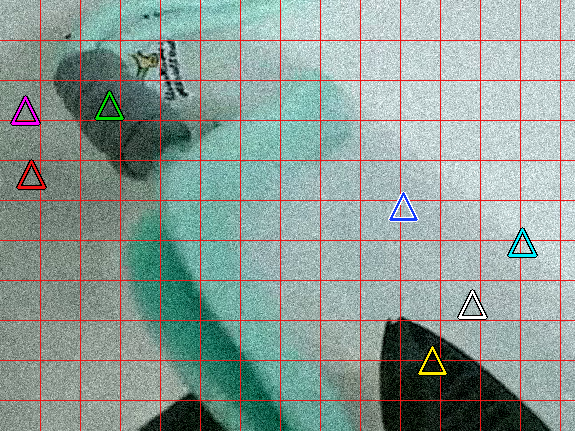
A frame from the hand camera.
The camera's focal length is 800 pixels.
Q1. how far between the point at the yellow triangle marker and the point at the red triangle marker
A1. approx. 12.4 cm

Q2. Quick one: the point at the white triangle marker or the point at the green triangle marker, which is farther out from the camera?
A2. the point at the white triangle marker

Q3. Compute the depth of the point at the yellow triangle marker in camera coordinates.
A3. approx. 12.6 cm

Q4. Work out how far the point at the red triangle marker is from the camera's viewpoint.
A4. approx. 20.9 cm

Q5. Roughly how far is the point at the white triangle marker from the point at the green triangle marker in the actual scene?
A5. approx. 10.0 cm

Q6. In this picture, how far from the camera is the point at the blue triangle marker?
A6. approx. 21.1 cm

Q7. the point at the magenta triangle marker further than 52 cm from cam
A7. no

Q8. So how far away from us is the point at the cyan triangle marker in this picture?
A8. approx. 21.5 cm

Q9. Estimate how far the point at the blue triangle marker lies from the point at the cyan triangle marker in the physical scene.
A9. approx. 3.5 cm

